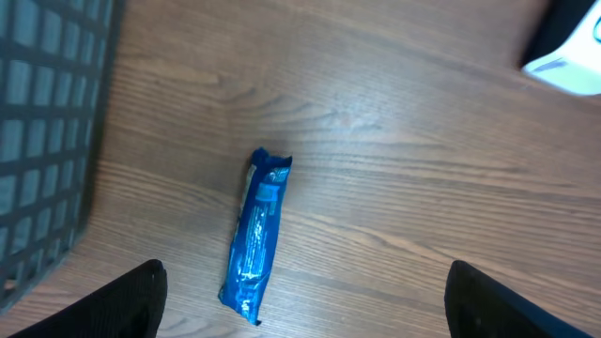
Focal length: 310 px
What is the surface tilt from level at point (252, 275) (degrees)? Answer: 7°
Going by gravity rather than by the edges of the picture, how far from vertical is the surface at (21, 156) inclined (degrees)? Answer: 6°
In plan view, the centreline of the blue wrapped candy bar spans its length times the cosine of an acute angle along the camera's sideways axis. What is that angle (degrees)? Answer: 77°
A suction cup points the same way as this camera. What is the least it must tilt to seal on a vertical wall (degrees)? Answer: 81°
